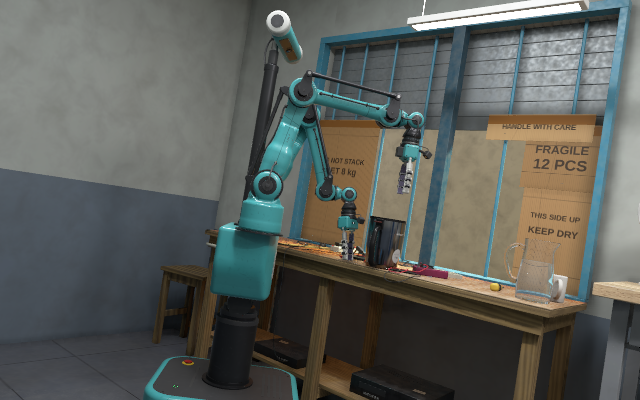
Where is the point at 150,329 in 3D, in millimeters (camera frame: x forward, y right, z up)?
(3253, -1104, -843)

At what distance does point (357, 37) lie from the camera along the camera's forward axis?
113.09 inches

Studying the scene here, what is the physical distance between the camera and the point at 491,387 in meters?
2.225

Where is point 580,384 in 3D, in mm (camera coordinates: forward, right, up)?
(2008, 1047, -741)

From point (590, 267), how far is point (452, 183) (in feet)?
12.298

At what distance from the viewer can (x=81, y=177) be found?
281.1 centimetres

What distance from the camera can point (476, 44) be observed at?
8.249 ft

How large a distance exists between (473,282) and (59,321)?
2.246 meters

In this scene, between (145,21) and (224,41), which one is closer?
(145,21)

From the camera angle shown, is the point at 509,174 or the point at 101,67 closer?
the point at 101,67

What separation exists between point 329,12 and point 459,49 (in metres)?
1.013

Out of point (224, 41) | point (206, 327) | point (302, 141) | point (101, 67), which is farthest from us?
point (224, 41)

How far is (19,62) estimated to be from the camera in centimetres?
251.3

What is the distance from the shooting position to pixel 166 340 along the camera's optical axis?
3099 mm

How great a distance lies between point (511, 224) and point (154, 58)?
12.678 feet

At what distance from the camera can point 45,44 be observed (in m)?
2.596

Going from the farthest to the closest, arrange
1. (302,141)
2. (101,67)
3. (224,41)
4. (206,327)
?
(224,41) > (101,67) > (206,327) > (302,141)

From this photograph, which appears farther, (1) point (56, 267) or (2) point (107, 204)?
(2) point (107, 204)

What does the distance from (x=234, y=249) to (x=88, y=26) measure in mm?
1803

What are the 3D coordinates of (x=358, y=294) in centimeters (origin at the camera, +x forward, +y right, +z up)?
(272.6, 21.0, -51.6)

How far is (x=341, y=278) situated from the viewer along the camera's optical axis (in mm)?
2092

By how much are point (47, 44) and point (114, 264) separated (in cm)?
128.1

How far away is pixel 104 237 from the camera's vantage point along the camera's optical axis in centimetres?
294.9
